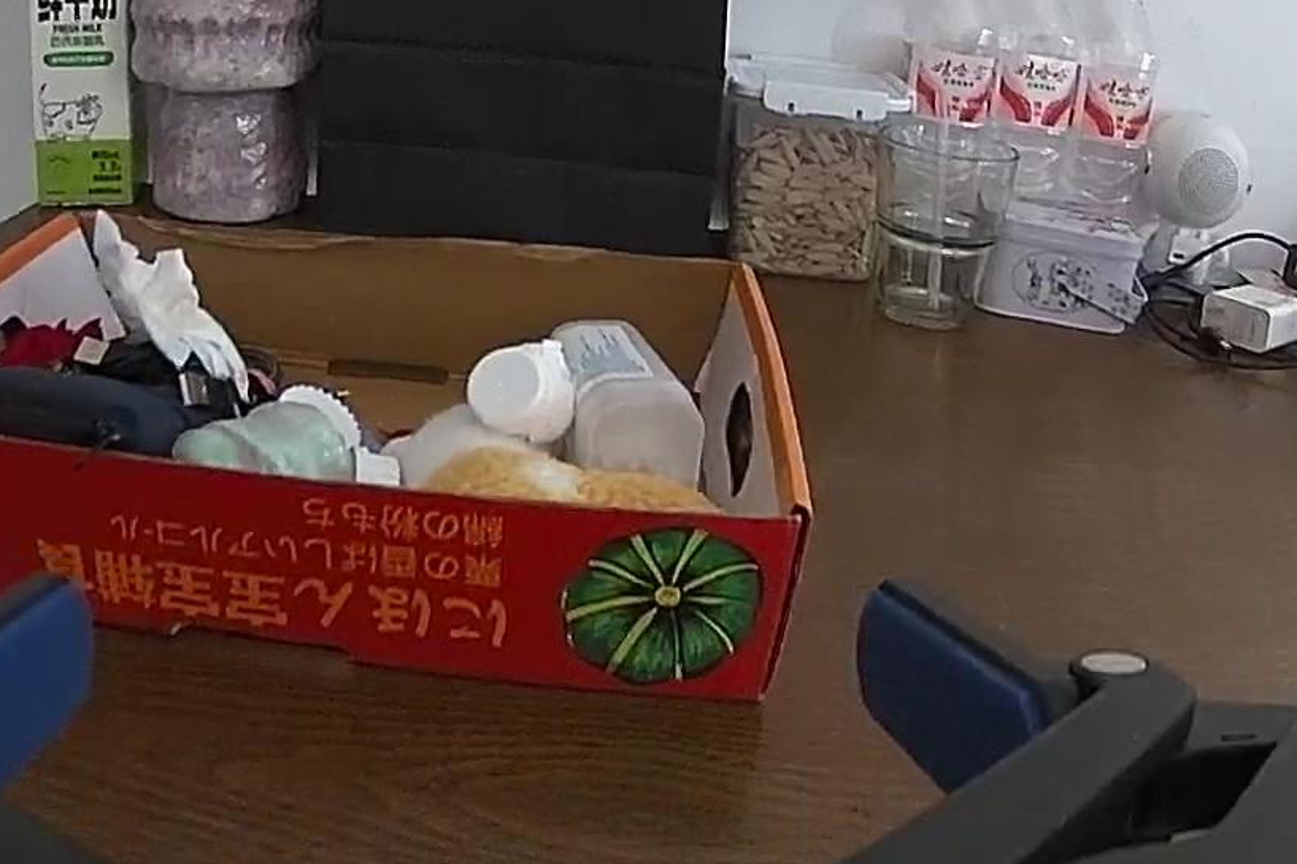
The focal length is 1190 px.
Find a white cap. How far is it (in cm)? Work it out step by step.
Position in the image: (516, 389)
Endpoints: (468, 403), (574, 388)
Size in the image = sqrt((574 - 468)^2 + (403 - 388)^2) = 107 px
Real size ≈ 3.8 cm
Distance from the camera = focal length * real size / size in the image = 1190 * 3.8 / 107 = 42.3 cm
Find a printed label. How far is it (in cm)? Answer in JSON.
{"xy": [1035, 88], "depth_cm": 71.7}
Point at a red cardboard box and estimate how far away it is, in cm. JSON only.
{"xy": [445, 583], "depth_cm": 34.4}
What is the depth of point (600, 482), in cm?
37.0
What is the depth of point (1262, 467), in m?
0.500
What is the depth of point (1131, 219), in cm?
71.1
